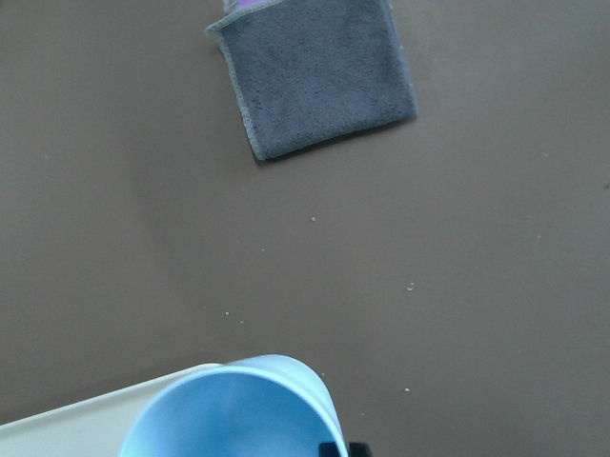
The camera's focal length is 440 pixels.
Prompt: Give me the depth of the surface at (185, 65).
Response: 352 millimetres

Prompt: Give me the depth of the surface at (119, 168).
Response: 354 millimetres

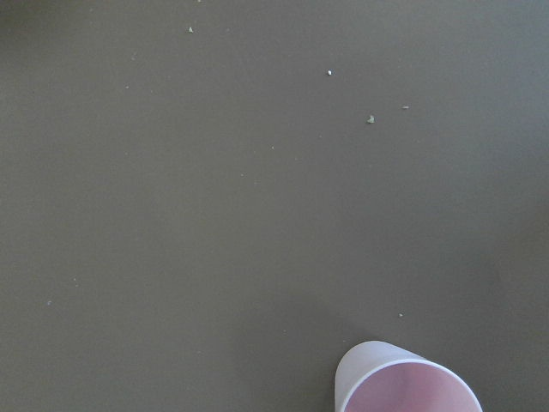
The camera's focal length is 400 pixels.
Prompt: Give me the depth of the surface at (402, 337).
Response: 287 millimetres

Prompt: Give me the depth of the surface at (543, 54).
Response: 305 millimetres

